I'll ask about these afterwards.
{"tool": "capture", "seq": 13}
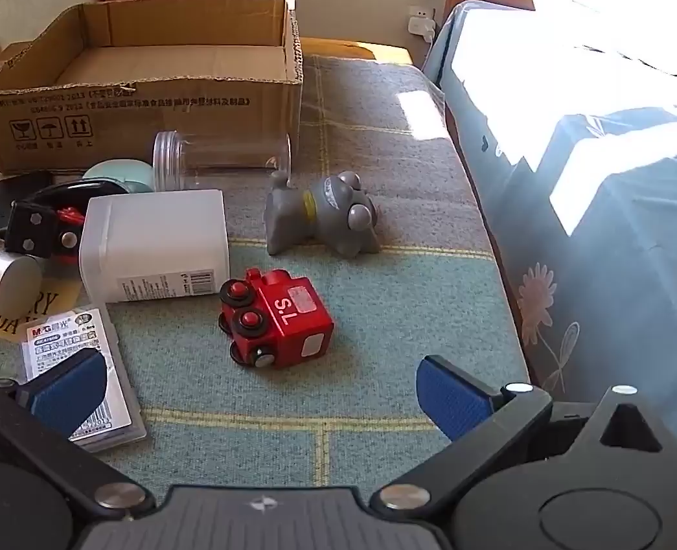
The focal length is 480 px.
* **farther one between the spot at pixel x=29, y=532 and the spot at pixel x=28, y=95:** The spot at pixel x=28, y=95
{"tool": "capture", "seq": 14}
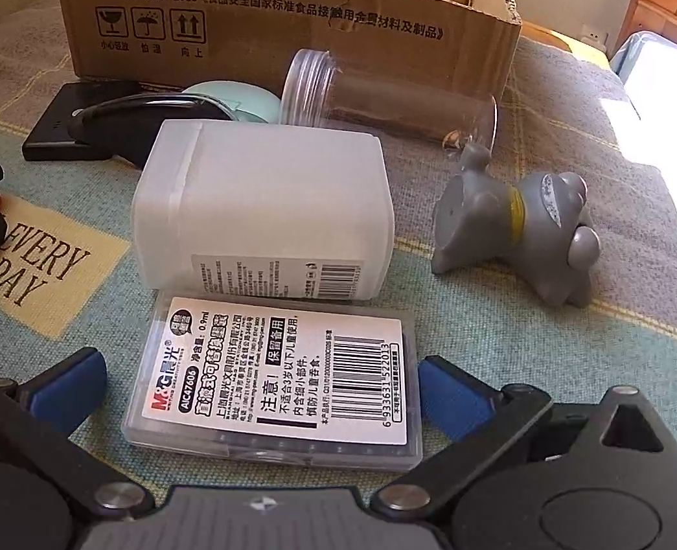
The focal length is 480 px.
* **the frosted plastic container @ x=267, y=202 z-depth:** 14.6 cm
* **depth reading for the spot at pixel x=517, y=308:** 18.5 cm
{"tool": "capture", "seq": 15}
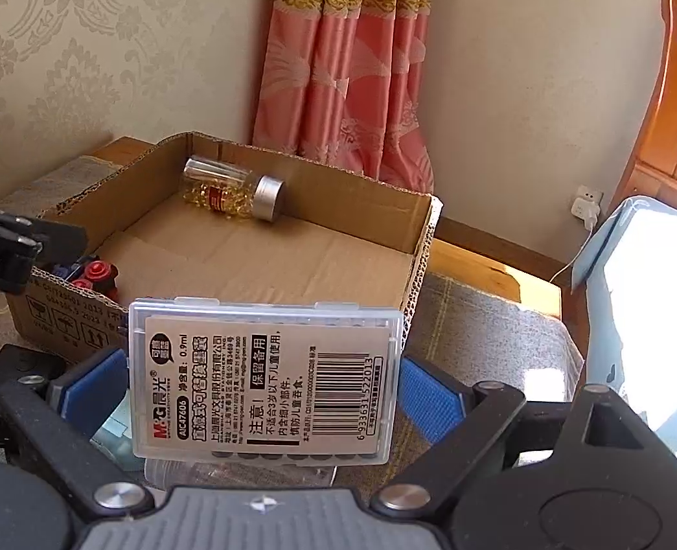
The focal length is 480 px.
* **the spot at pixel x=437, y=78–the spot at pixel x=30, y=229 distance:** 133.3 cm
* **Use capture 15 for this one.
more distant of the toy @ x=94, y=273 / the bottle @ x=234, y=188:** The bottle
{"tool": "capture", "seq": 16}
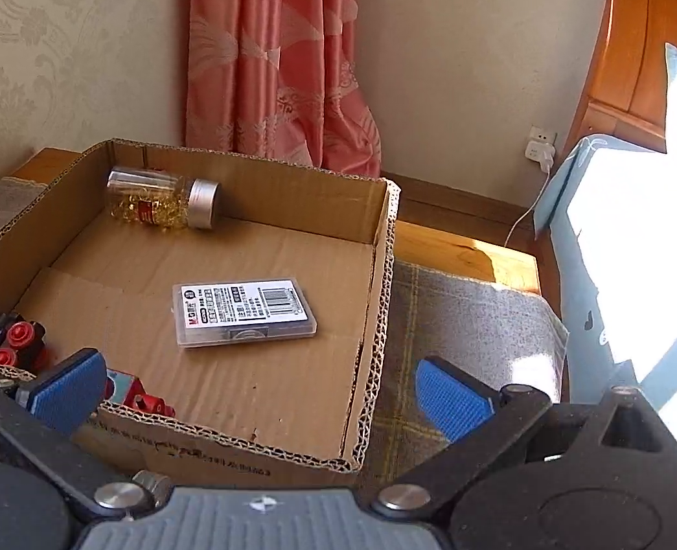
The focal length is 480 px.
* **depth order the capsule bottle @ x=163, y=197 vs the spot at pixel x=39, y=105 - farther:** The spot at pixel x=39, y=105
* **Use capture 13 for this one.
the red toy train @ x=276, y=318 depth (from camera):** 23.8 cm
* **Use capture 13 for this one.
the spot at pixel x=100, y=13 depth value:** 44.0 cm
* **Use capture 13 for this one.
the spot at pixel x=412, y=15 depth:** 144.9 cm
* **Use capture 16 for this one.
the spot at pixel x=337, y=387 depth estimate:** 28.7 cm
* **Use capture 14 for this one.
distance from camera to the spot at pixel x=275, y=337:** 14.9 cm
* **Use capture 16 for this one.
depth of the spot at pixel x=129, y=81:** 65.3 cm
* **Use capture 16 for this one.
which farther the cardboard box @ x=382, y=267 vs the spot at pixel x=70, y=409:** The cardboard box @ x=382, y=267
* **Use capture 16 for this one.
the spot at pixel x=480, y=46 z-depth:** 120.4 cm
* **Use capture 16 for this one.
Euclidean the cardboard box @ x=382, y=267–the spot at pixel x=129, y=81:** 57.5 cm
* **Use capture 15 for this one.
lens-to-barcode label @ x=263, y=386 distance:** 12.5 cm
